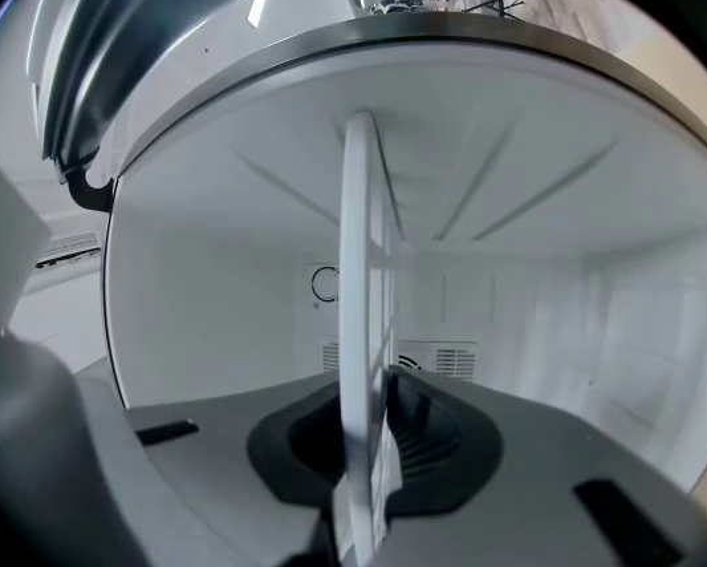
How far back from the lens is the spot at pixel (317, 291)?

10.4 in.

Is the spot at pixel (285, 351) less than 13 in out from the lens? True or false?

True.

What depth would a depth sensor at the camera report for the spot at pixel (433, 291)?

8.8 in.

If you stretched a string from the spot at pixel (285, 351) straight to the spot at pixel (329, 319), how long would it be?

2.8 in.

